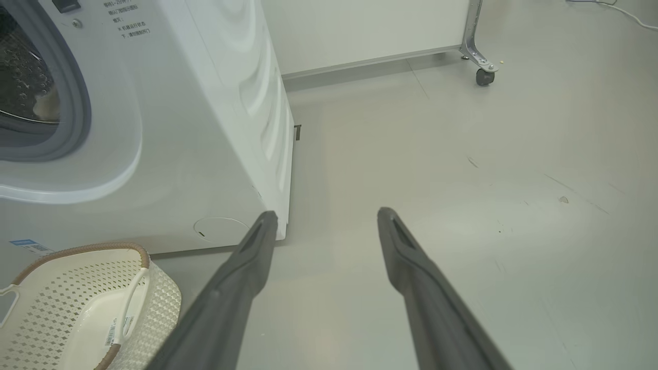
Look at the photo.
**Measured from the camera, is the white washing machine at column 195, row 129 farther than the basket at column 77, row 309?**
no

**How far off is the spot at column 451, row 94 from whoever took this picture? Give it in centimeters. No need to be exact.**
82 centimeters

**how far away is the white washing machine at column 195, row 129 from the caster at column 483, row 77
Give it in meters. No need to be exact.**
0.88 meters

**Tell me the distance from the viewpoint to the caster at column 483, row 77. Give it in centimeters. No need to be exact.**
81 centimeters

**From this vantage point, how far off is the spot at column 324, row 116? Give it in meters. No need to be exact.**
0.84 meters

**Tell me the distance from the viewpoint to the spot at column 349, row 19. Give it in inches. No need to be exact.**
31 inches

